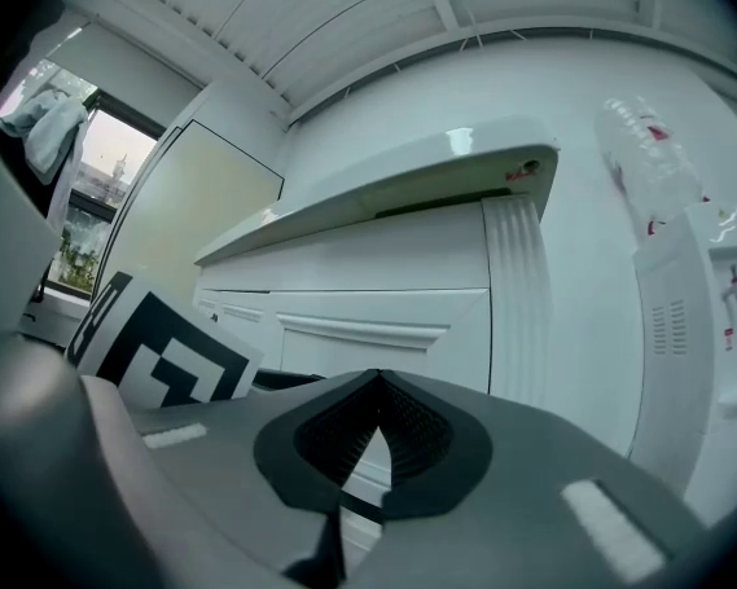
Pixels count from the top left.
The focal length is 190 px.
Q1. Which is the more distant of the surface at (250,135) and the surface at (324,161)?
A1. surface at (250,135)

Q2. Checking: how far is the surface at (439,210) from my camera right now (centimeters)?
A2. 18

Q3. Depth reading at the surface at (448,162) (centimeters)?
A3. 13

